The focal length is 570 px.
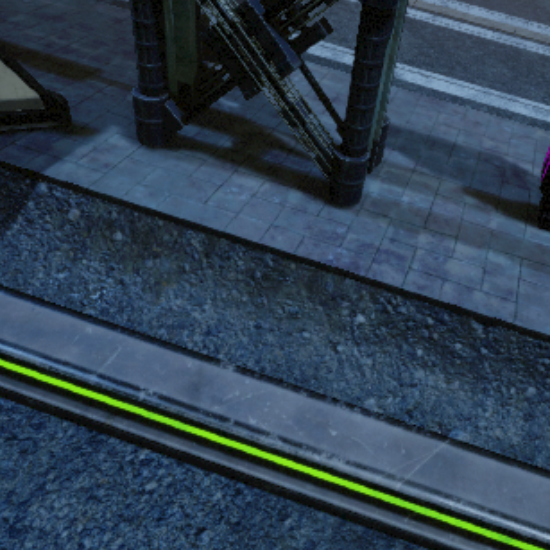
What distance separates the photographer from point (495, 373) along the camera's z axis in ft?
19.3

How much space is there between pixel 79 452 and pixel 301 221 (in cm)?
328

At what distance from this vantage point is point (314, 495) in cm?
528

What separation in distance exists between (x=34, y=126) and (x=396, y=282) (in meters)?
4.98

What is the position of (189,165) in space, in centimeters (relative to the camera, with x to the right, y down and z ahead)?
(-100, -137, 751)

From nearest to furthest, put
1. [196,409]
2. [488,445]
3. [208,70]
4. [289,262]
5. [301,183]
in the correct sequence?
[196,409] → [488,445] → [289,262] → [301,183] → [208,70]

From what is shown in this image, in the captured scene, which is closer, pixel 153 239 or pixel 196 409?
pixel 196 409

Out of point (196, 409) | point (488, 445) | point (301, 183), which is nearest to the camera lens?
point (196, 409)

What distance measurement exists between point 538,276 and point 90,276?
519 centimetres

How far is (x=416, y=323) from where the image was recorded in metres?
6.10

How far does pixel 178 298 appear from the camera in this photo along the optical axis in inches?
267

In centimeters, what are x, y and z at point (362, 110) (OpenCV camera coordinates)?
(100, -181, 622)

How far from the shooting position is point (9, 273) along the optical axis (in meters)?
7.21

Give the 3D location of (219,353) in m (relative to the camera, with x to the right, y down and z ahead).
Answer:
(-0.55, 0.86, 6.49)

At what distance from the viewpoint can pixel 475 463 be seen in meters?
4.93

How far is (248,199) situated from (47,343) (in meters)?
2.66

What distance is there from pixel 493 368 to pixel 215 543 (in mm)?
3218

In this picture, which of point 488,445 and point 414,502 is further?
point 488,445

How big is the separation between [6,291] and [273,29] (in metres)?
3.80

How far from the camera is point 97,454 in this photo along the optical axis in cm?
578

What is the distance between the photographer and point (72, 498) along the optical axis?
17.9ft

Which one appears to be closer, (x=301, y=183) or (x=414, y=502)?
(x=414, y=502)

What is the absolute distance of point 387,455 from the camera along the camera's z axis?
196 inches
